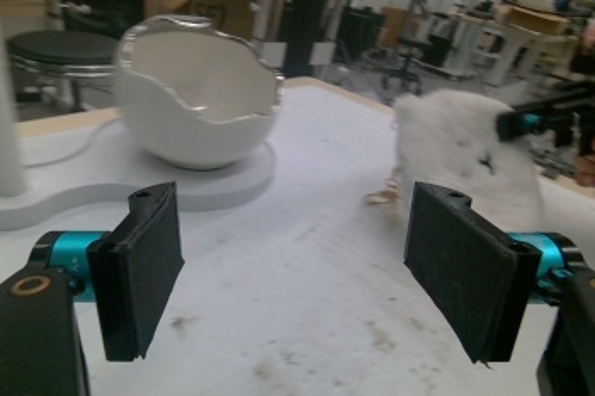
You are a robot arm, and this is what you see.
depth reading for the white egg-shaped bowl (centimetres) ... 36.0
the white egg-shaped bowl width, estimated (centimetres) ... 12.6
